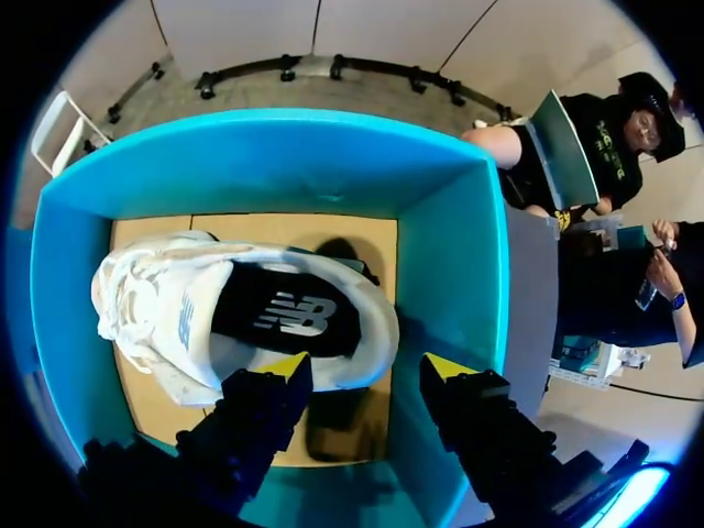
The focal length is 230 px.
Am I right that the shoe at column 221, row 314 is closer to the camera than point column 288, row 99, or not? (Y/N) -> Y
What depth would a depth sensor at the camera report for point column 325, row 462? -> 7.8 in
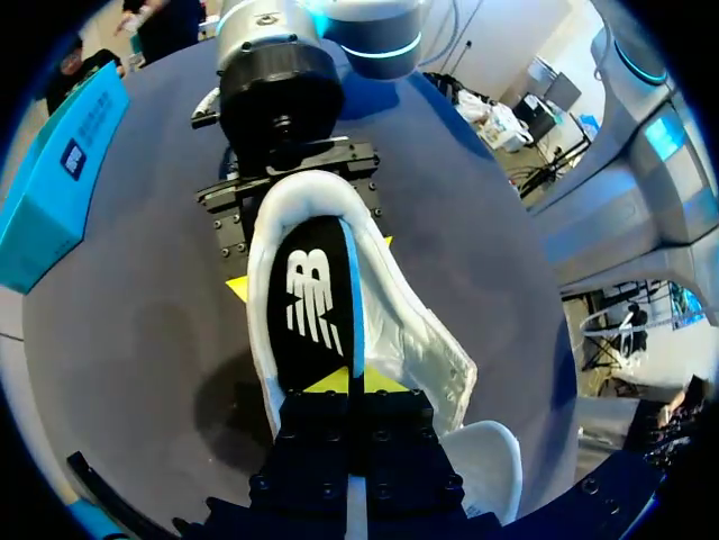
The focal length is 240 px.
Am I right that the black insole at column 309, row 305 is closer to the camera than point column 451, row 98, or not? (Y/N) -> Y
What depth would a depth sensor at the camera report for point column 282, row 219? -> 4.1 in
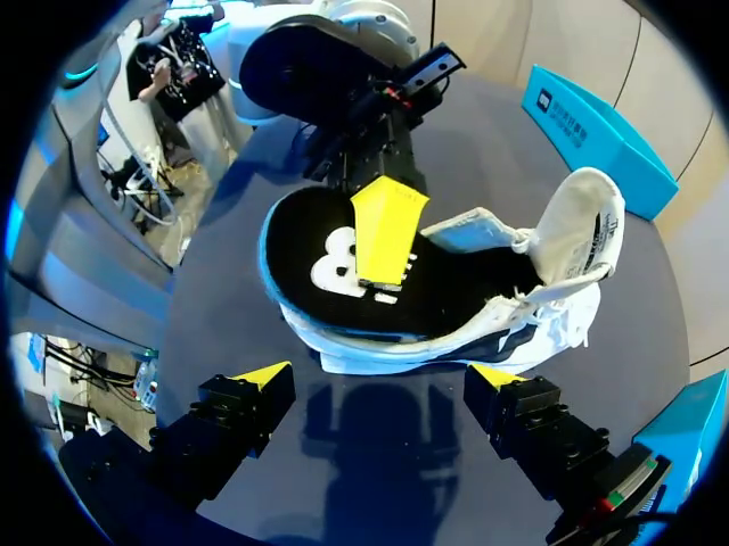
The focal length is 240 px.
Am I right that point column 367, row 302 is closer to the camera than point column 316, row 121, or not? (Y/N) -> Y
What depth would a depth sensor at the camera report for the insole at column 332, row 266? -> 3.6 in
